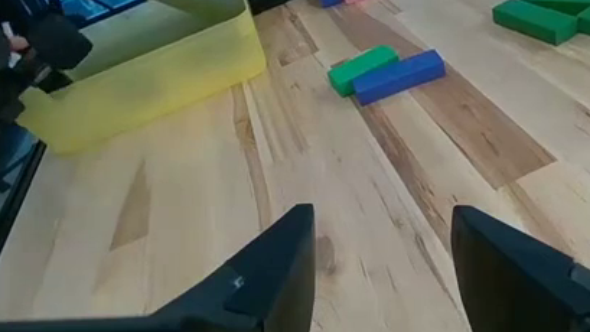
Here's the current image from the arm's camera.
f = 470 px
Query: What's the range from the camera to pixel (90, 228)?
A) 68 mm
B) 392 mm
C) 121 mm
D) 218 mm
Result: B
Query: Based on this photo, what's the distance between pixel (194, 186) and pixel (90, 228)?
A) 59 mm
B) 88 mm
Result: B
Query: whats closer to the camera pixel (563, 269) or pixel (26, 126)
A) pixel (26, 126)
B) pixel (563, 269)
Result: B
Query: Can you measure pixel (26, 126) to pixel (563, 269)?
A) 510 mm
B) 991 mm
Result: A
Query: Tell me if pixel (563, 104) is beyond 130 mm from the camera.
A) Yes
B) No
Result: A
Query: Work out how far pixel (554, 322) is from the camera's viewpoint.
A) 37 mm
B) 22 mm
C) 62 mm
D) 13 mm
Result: C
